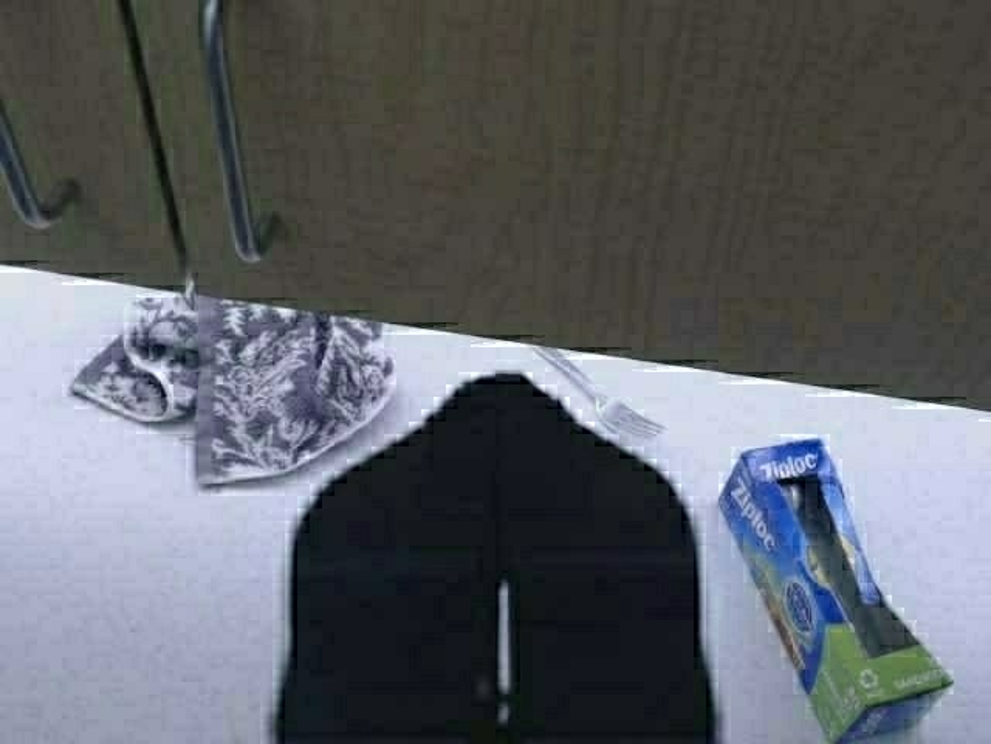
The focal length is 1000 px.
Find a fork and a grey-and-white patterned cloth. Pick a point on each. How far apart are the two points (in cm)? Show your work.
Fork: at (613, 411), depth ≈ 75.0 cm
Grey-and-white patterned cloth: at (276, 383), depth ≈ 71.1 cm
Offset in the image plane ≈ 24.4 cm
Depth offset = 75.0 - 71.1 = 3.9 cm
Total distance = √(offset in the image plane² + depth offset²) = √(24.4² + 3.9²) = 24.7 cm
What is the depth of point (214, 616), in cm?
61.8
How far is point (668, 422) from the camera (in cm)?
75.0
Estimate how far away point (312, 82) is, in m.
0.309
